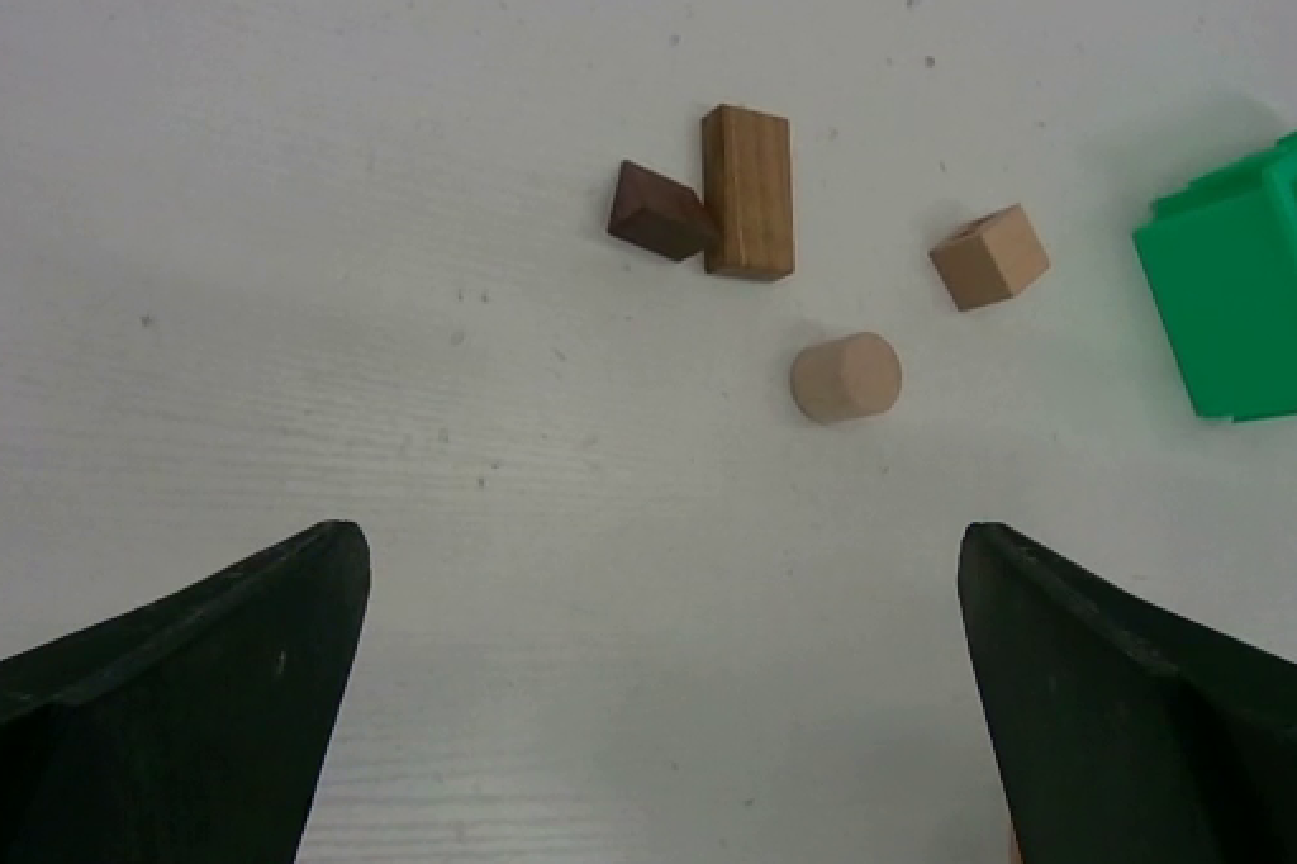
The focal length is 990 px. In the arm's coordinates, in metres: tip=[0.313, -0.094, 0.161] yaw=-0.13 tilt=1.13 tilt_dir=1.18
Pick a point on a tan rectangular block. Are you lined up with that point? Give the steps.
Tan rectangular block: pixel (746, 143)
Going straight down, the gripper lands at: (401, 616)
Error right in the picture ≈ 0.104 m
Error up in the picture ≈ 0.167 m
Picture right, in the arm's axes = (cos(yaw), sin(yaw)) = (cos(-0.13), sin(-0.13)) = (0.992, -0.130)
Picture up, in the arm's axes = (-sin(yaw), cos(yaw)) = (0.130, 0.992)
Move = error right * picture right + error up * picture up = 0.104 * (0.992, -0.130) + 0.167 * (0.130, 0.992) = (0.125, 0.152) m
Target = tip + move = (0.313, -0.094) + (0.125, 0.152) = (0.438, 0.058) m
Length of the move = sqrt(0.125^2 + 0.152^2) = 0.197 m
Lined up (within 0.02 m)? 0.197 >= 0.02, so no
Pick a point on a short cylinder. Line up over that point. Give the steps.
Short cylinder: pixel (847, 381)
Going straight down, the gripper lands at: (401, 616)
Error right in the picture ≈ 0.140 m
Error up in the picture ≈ 0.083 m
Picture right, in the arm's axes = (cos(yaw), sin(yaw)) = (cos(-0.13), sin(-0.13)) = (0.992, -0.130)
Picture up, in the arm's axes = (-sin(yaw), cos(yaw)) = (0.130, 0.992)
Move = error right * picture right + error up * picture up = 0.140 * (0.992, -0.130) + 0.083 * (0.130, 0.992) = (0.150, 0.064) m
Target = tip + move = (0.313, -0.094) + (0.150, 0.064) = (0.463, -0.030) m
Length of the move = sqrt(0.150^2 + 0.064^2) = 0.163 m
Lined up to begin with (within 0.02 m)? 0.163 >= 0.02, so no
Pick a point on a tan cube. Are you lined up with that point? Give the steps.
Tan cube: pixel (991, 257)
Going straight down, the gripper lands at: (401, 616)
Error right in the picture ≈ 0.211 m
Error up in the picture ≈ 0.142 m
Picture right, in the arm's axes = (cos(yaw), sin(yaw)) = (cos(-0.13), sin(-0.13)) = (0.992, -0.130)
Picture up, in the arm's axes = (-sin(yaw), cos(yaw)) = (0.130, 0.992)
Move = error right * picture right + error up * picture up = 0.211 * (0.992, -0.130) + 0.142 * (0.130, 0.992) = (0.228, 0.113) m
Target = tip + move = (0.313, -0.094) + (0.228, 0.113) = (0.541, 0.019) m
Length of the move = sqrt(0.228^2 + 0.113^2) = 0.254 m
Lined up (within 0.02 m)? 0.254 >= 0.02, so no
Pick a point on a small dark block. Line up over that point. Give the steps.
Small dark block: pixel (659, 216)
Going straight down, the gripper lands at: (401, 616)
Error right in the picture ≈ 0.070 m
Error up in the picture ≈ 0.130 m
Picture right, in the arm's axes = (cos(yaw), sin(yaw)) = (cos(-0.13), sin(-0.13)) = (0.992, -0.130)
Picture up, in the arm's axes = (-sin(yaw), cos(yaw)) = (0.130, 0.992)
Move = error right * picture right + error up * picture up = 0.070 * (0.992, -0.130) + 0.130 * (0.130, 0.992) = (0.086, 0.120) m
Target = tip + move = (0.313, -0.094) + (0.086, 0.120) = (0.399, 0.026) m
Length of the move = sqrt(0.086^2 + 0.120^2) = 0.148 m
Lined up to begin with (within 0.02 m)? 0.148 >= 0.02, so no
